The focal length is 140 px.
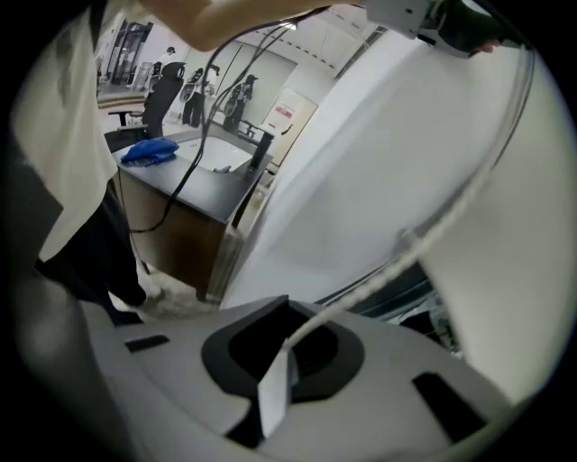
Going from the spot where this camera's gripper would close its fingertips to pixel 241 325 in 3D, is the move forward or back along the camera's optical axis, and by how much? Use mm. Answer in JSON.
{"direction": "back", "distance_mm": 44}

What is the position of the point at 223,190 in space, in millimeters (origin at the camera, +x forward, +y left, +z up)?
(374, 192, 112)

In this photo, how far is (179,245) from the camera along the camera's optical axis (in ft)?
1.08

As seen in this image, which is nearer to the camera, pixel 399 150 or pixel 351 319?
pixel 351 319

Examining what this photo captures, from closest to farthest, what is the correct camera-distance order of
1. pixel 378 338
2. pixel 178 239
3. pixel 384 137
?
1. pixel 378 338
2. pixel 384 137
3. pixel 178 239

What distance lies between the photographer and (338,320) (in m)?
0.07

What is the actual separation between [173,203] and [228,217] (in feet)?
0.46

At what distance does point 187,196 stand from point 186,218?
2.18 inches

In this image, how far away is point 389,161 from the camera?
15.0cm

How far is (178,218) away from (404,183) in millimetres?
467

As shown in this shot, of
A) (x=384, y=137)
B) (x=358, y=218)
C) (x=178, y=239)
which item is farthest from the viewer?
(x=178, y=239)

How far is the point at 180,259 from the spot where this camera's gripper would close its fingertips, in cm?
41.7

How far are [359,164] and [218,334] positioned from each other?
220 millimetres

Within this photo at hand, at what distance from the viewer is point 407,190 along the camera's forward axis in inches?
6.61

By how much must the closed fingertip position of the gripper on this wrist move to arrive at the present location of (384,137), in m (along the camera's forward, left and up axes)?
(0.029, -0.133, 0.172)

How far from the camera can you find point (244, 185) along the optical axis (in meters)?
0.45

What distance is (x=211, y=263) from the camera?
374 millimetres

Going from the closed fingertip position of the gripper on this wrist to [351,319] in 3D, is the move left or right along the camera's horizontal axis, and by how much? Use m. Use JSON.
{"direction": "right", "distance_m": 0.043}

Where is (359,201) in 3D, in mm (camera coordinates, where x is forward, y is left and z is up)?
(187, -107, 40)

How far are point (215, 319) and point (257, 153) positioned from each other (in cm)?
60.0

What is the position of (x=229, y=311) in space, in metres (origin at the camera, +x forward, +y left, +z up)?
(0.074, 0.037, -0.053)

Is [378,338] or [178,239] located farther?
[178,239]

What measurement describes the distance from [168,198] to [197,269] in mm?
246

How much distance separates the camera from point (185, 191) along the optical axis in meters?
0.29

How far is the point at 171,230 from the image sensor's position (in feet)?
0.98

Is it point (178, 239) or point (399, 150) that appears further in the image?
point (178, 239)

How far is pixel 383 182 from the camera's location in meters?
0.17
